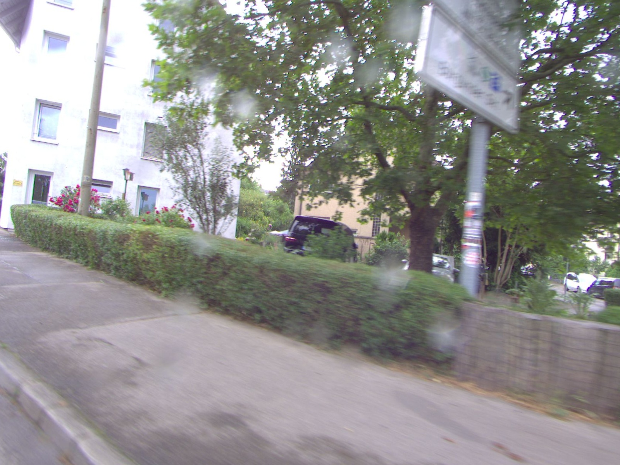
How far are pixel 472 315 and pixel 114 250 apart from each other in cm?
664

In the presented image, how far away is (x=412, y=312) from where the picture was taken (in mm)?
4183

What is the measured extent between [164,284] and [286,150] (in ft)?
17.1

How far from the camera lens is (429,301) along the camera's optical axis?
415 cm

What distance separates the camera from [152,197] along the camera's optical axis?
17.4 metres

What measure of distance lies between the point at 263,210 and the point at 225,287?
41.0 metres

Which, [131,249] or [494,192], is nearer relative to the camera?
[494,192]

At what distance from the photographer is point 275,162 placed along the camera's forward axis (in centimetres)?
1266

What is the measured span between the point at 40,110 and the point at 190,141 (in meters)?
10.1

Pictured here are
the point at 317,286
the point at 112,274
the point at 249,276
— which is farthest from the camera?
the point at 112,274

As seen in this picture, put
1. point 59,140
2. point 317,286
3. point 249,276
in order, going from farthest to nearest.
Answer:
point 59,140, point 249,276, point 317,286

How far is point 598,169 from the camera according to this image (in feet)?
22.3

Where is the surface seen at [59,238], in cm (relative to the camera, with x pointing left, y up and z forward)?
(621, -15, 967)

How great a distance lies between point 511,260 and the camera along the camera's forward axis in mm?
20999

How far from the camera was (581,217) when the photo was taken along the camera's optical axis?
264 inches

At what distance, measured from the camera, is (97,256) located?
8.25 metres

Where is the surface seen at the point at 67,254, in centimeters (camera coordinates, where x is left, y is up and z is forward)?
(593, -53, 954)

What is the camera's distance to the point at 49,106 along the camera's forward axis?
1618 cm

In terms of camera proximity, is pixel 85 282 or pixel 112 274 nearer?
pixel 85 282

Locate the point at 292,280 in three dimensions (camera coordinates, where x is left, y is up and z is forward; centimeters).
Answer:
(21, -59, 482)

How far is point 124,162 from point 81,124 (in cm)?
212

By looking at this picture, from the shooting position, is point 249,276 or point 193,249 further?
point 193,249

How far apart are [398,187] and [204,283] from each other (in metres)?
3.96
